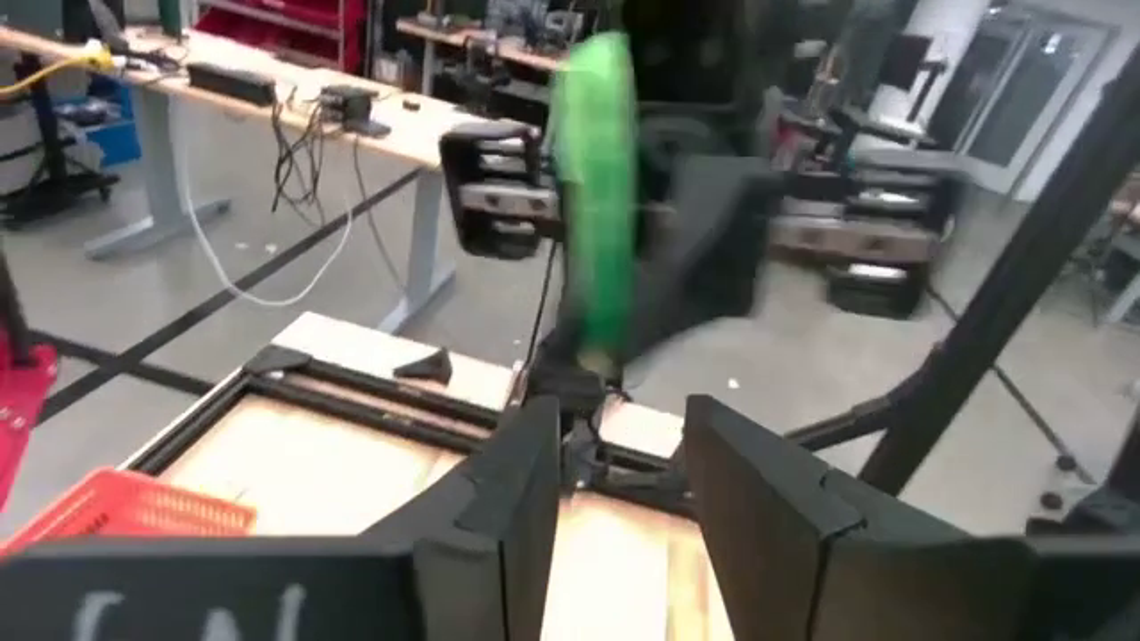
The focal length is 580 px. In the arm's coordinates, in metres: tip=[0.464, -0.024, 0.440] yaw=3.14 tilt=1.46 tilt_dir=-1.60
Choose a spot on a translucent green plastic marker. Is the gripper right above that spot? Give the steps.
Translucent green plastic marker: pixel (595, 118)
Where the gripper would land: below the picture
Error right in the picture ≈ -0.017 m
Error up in the picture ≈ 0.045 m
Picture right, in the arm's axes = (cos(yaw), sin(yaw)) = (cos(3.14), sin(3.14)) = (-1.000, 0.002)
Picture up, in the arm's axes = (-sin(yaw), cos(yaw)) = (-0.002, -1.000)
Move = error right · picture right + error up · picture up = -0.017 · (-1.000, 0.002) + 0.045 · (-0.002, -1.000) = (0.017, -0.045) m
Goal = tip + move = (0.464, -0.024) + (0.017, -0.045) = (0.481, -0.069) m
Distance to move = √(0.017² + (-0.045)²) = 0.048 m
Lined up (within 0.02 m)? 0.048 ≥ 0.02, so no
